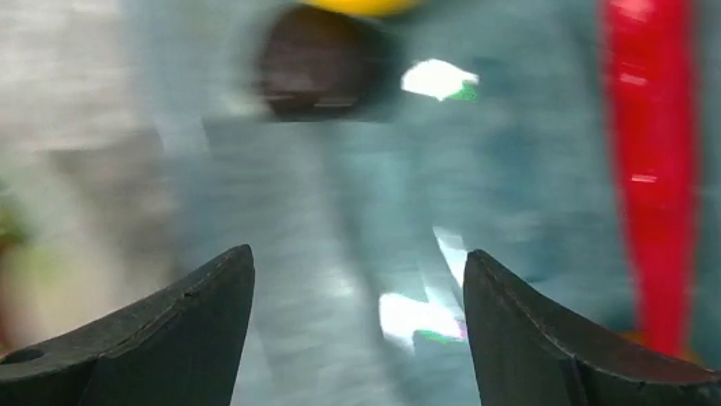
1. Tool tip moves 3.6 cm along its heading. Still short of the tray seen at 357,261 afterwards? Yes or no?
yes
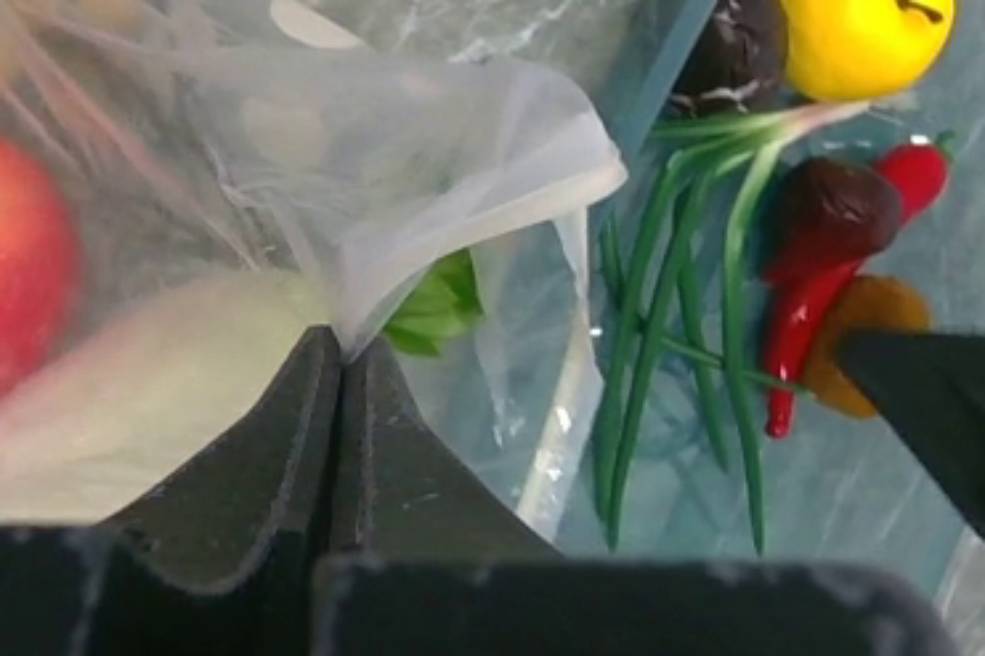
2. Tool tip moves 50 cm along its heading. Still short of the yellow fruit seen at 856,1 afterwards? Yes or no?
no
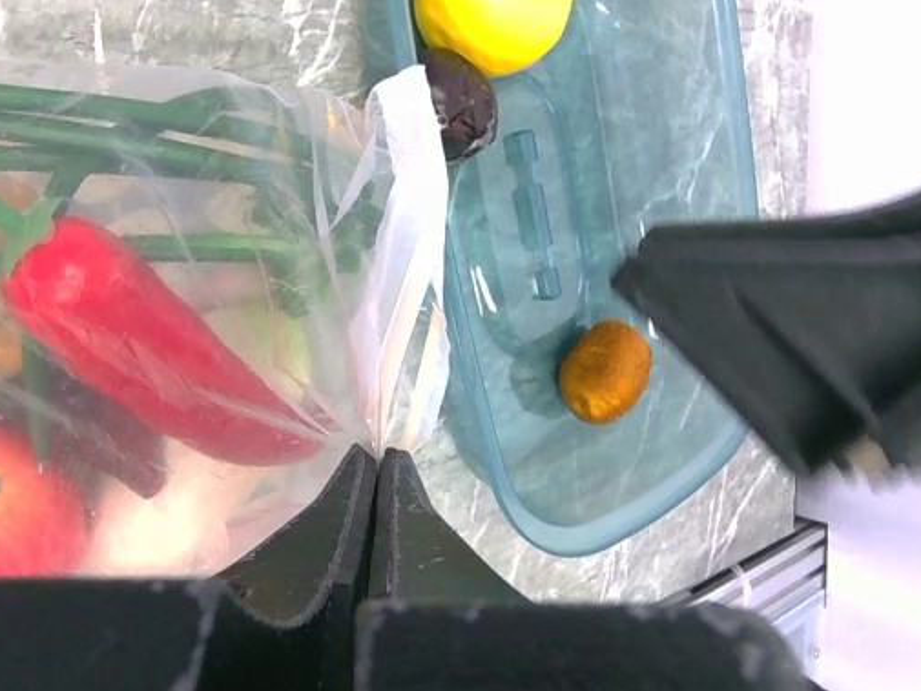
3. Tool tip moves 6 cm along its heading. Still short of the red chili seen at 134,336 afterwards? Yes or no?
yes
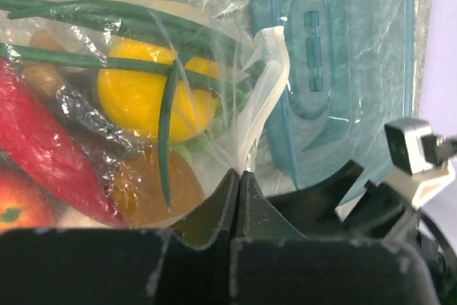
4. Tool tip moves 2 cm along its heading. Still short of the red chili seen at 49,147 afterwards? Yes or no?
yes
